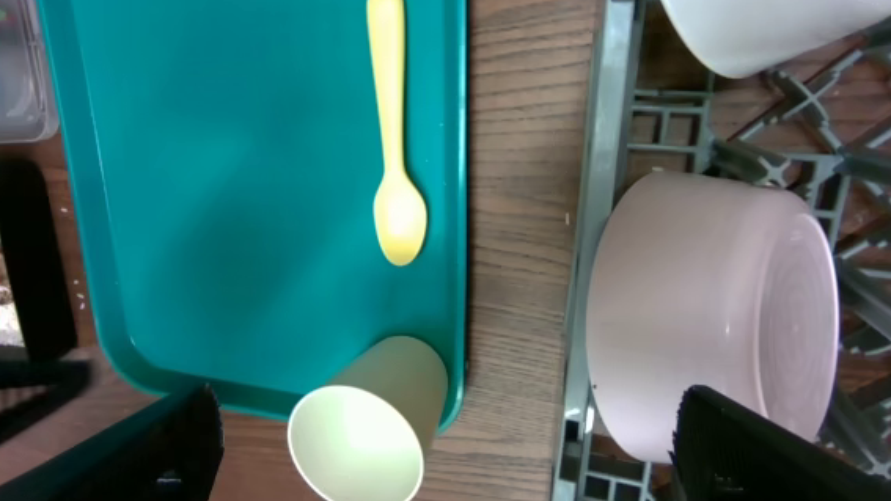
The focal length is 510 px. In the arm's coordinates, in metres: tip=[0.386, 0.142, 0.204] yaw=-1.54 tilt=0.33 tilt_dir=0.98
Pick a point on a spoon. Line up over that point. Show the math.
Spoon: pixel (399, 206)
Going straight down, the gripper lands at: (548, 204)
Error right in the image ~ -0.086 m
Error up in the image ~ -0.004 m
Image right, in the arm's axes = (cos(yaw), sin(yaw)) = (cos(-1.54), sin(-1.54)) = (0.031, -1.000)
Image up, in the arm's axes = (-sin(yaw), cos(yaw)) = (1.000, 0.031)
Move = error right * image right + error up * image up = -0.086 * (0.031, -1.000) + (-0.004) * (1.000, 0.031) = (-0.007, 0.086) m
New position = tip + move = (0.386, 0.142) + (-0.007, 0.086) = (0.379, 0.228) m
Distance to move = sqrt((-0.007)**2 + 0.086**2) = 0.086 m
Lined up already (within 0.02 m)? 0.086 >= 0.02, so no
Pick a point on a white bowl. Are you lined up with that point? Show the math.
White bowl: pixel (714, 296)
Going straight down, the gripper lands at: (548, 204)
Error right in the image ~ 0.061 m
Error up in the image ~ 0.000 m
Image right, in the arm's axes = (cos(yaw), sin(yaw)) = (cos(-1.54), sin(-1.54)) = (0.031, -1.000)
Image up, in the arm's axes = (-sin(yaw), cos(yaw)) = (1.000, 0.031)
Move = error right * image right + error up * image up = 0.061 * (0.031, -1.000) + 0.000 * (1.000, 0.031) = (0.002, -0.061) m
New position = tip + move = (0.386, 0.142) + (0.002, -0.061) = (0.388, 0.081) m
Distance to move = sqrt(0.002**2 + (-0.061)**2) = 0.061 m
Lined up (within 0.02 m)? 0.061 >= 0.02, so no
